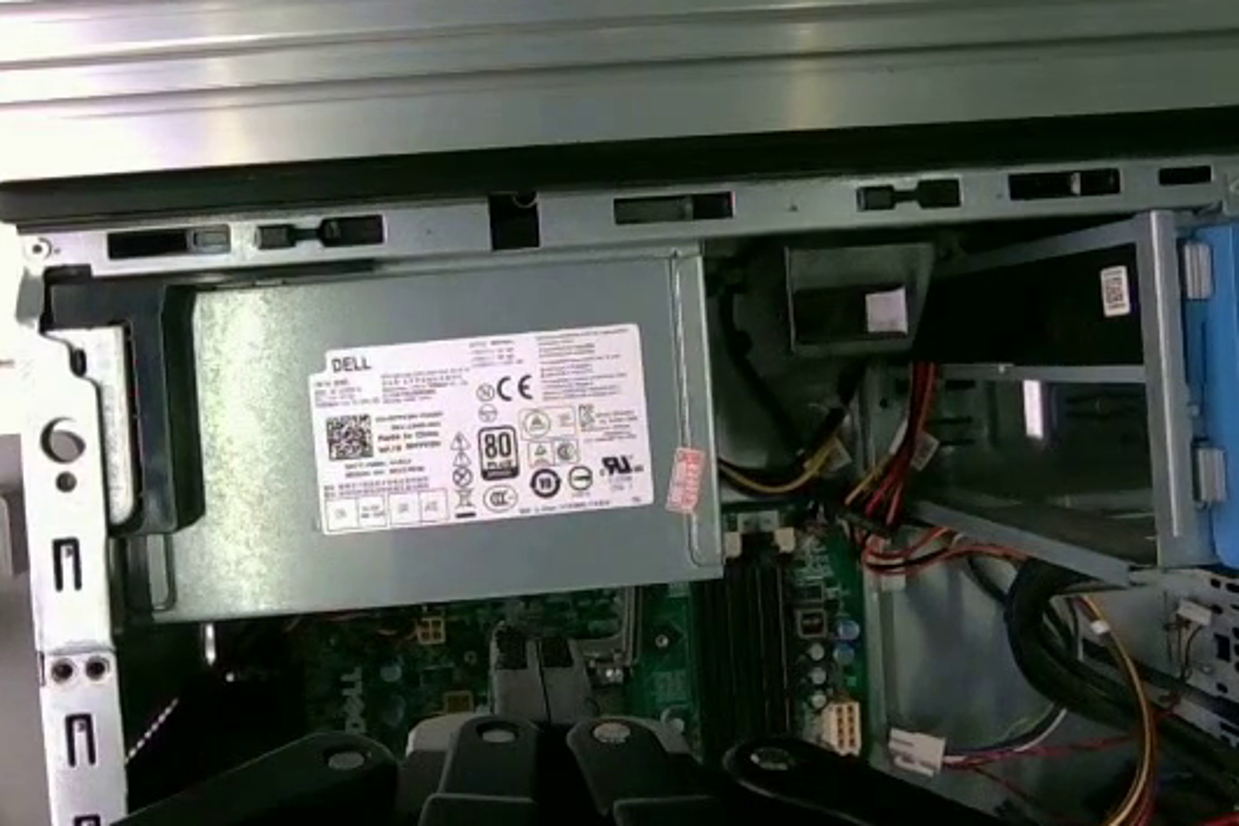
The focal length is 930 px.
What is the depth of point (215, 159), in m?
0.37
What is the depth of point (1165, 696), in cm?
36.7
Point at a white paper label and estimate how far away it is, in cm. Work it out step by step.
Location: (484, 428)
Opposite edges: (316, 445), (646, 414)
Size in the image = sqrt((646 - 316)^2 + (445 - 414)^2) = 331 px
True size ≈ 7.7 cm
Depth = focal length * true size / size in the image = 930 * 7.7 / 331 = 21.6 cm
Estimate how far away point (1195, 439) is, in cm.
22.1
